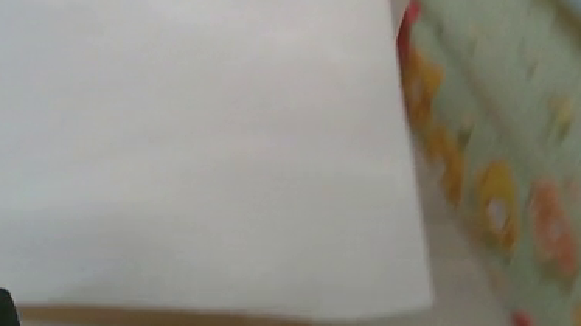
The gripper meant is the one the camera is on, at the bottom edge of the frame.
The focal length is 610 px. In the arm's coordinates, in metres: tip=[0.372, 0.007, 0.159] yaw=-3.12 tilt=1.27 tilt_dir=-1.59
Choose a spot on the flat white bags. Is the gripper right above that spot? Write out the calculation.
Flat white bags: pixel (120, 115)
Going straight down, the gripper lands: below the image
Offset right in the image ≈ -0.063 m
Offset up in the image ≈ 0.113 m
Image right, in the arm's axes = (cos(yaw), sin(yaw)) = (cos(-3.12), sin(-3.12)) = (-1.000, -0.022)
Image up, in the arm's axes = (-sin(yaw), cos(yaw)) = (0.022, -1.000)
Move = offset right × image right + offset up × image up = -0.063 × (-1.000, -0.022) + 0.113 × (0.022, -1.000) = (0.065, -0.112) m
Target = tip + move = (0.372, 0.007) + (0.065, -0.112) = (0.437, -0.105) m
Length of the move = √(0.065² + (-0.112)²) = 0.129 m
Lined up (within 0.02 m)? 0.129 ≥ 0.02, so no
